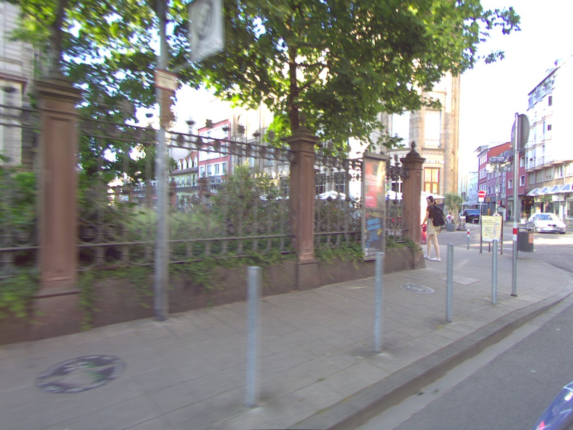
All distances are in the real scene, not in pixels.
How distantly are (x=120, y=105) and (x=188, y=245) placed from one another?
207cm

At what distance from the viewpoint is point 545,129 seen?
42655mm

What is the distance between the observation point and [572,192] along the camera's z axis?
37.1 meters

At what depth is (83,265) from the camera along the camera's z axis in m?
3.91

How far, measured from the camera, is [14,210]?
372 centimetres

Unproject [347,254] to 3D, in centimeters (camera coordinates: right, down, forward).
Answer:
(111, 68, 643)

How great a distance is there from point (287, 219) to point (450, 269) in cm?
438

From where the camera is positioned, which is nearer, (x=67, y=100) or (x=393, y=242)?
(x=67, y=100)

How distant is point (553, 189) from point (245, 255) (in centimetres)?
4535

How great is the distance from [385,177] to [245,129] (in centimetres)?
322

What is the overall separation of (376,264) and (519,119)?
11.3 ft

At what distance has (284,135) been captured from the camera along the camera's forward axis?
18.2ft

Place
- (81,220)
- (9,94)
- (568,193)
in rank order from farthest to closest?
(568,193), (81,220), (9,94)

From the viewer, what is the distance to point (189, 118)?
4.51 meters

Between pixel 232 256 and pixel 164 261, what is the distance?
99cm

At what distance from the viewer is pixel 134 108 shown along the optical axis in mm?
4156

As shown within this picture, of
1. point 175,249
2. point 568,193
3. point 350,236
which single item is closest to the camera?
point 175,249

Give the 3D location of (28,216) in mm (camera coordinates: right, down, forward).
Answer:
(-2580, 11, 3573)

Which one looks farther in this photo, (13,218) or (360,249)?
(360,249)

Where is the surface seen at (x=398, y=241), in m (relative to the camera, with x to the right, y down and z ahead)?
(2.43, 0.55, 7.70)

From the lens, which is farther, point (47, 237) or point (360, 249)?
point (360, 249)

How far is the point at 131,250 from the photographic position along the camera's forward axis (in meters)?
4.75

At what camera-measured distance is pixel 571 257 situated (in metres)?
11.2
